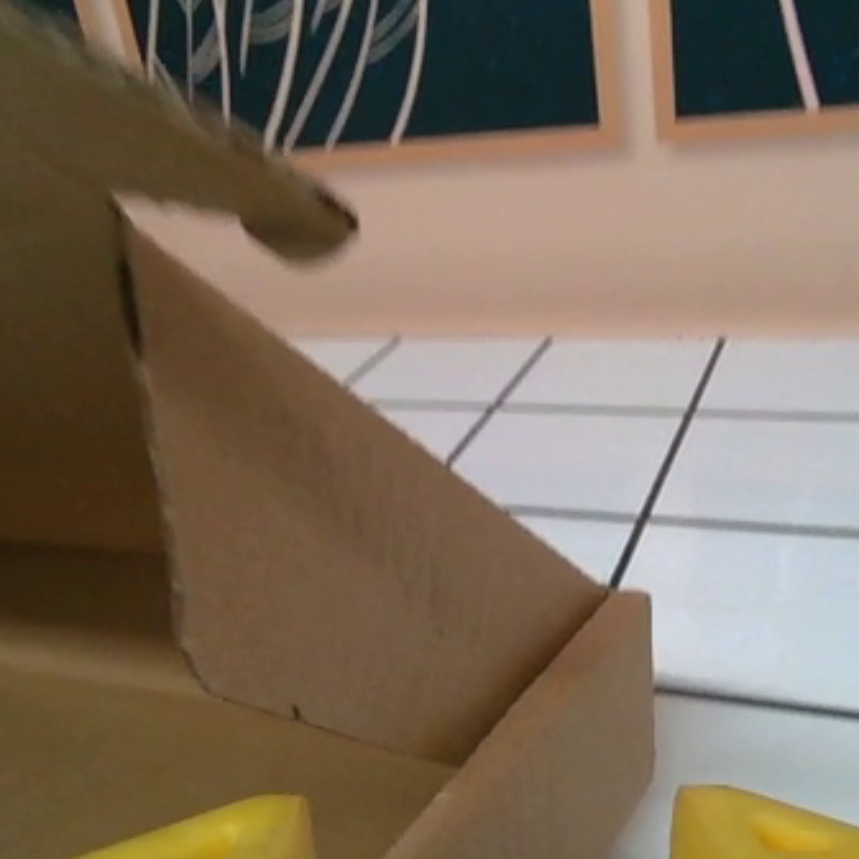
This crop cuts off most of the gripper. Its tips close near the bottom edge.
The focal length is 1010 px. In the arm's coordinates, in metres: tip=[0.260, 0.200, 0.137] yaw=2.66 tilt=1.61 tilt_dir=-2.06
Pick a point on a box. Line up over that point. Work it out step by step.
Box: pixel (39, 566)
Going straight down, the gripper lands: below the image
Offset right in the image ≈ -0.156 m
Offset up in the image ≈ 0.216 m
Image right, in the arm's axes = (cos(yaw), sin(yaw)) = (cos(2.66), sin(2.66)) = (-0.886, 0.463)
Image up, in the arm's axes = (-sin(yaw), cos(yaw)) = (-0.463, -0.886)
Move = offset right × image right + offset up × image up = -0.156 × (-0.886, 0.463) + 0.216 × (-0.463, -0.886) = (0.038, -0.264) m
New position = tip + move = (0.260, 0.200) + (0.038, -0.264) = (0.298, -0.064) m
Length of the move = √(0.038² + (-0.264)²) = 0.267 m
Lined up before moving (within 0.02 m)? 0.267 ≥ 0.02, so no
